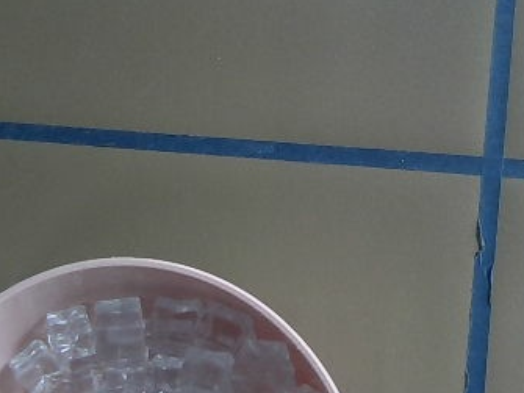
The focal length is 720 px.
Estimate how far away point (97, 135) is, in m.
0.407
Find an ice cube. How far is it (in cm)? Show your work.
Position in the image: (35, 368)
Edges: (21, 352), (53, 384)
Size in pixels = √((53 - 21)² + (384 - 352)²) = 45 px
Physical size ≈ 2.1 cm
Depth = focal length × physical size / size in pixels = 720 × 2.1 / 45 = 33.6 cm
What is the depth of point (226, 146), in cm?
39.8
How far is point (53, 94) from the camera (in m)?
0.412
